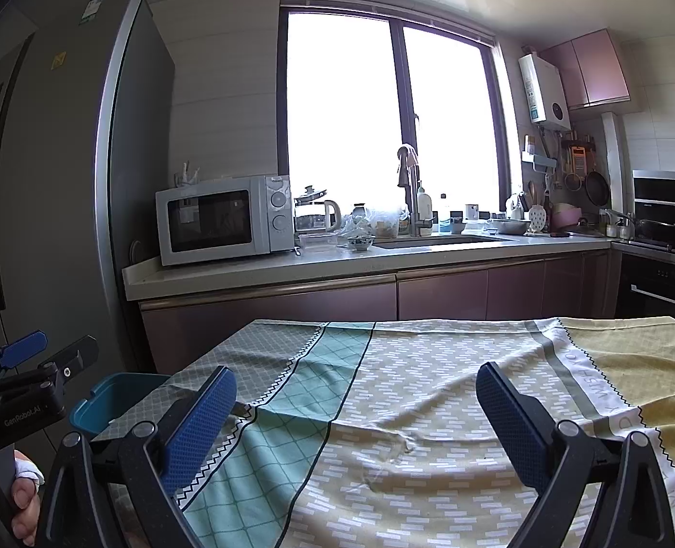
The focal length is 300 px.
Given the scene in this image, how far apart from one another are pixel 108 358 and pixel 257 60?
135.9cm

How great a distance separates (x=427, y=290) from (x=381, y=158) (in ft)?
2.955

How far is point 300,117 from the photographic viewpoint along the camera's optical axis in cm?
133.7

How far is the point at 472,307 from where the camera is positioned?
0.905 m

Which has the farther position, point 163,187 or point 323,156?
point 323,156

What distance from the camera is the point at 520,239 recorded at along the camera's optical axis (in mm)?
1140

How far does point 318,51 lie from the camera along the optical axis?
1.279 m

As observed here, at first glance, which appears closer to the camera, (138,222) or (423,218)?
(138,222)

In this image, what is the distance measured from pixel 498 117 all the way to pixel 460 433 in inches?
81.46

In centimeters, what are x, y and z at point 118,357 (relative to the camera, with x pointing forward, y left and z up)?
(58.3, 56.3, -20.5)

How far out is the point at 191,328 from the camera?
70.7cm

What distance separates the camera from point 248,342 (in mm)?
482

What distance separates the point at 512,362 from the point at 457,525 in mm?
253

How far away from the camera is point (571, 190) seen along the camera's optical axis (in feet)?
5.277

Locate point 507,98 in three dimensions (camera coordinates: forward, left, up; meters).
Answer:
(1.483, -1.115, 1.201)

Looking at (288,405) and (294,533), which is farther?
(288,405)

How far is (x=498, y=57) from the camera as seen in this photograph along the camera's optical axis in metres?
1.422
